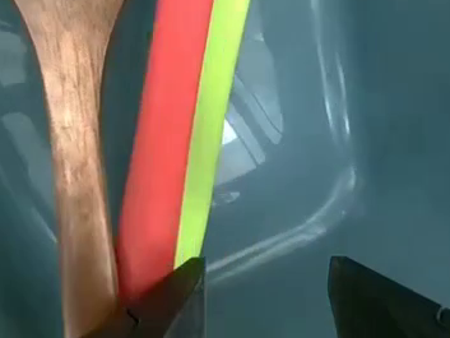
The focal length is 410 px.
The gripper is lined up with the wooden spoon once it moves 4 centimeters left and 6 centimeters up.
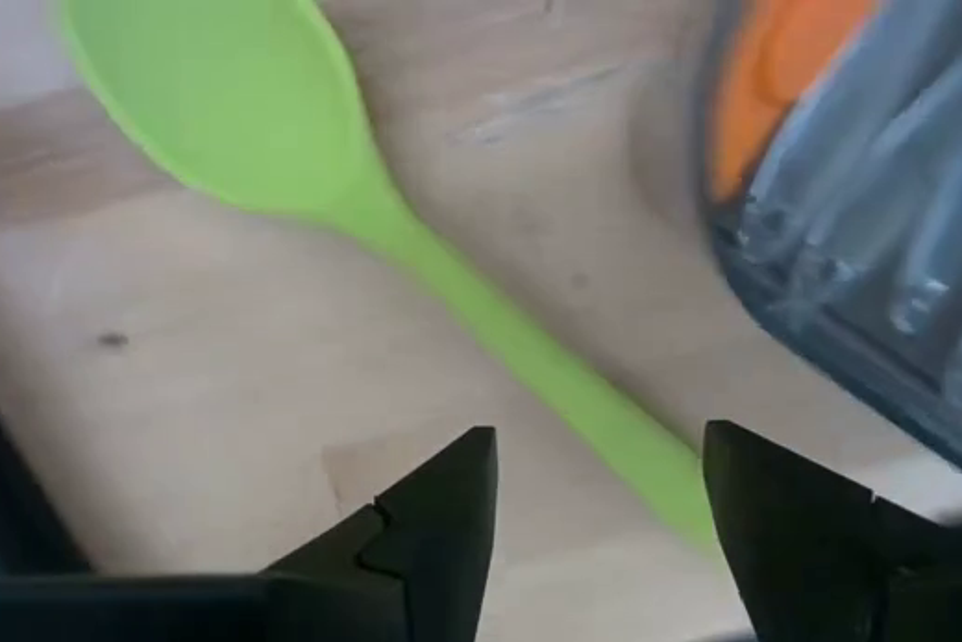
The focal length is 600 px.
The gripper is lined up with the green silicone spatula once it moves 8 centimeters left and 7 centimeters up.
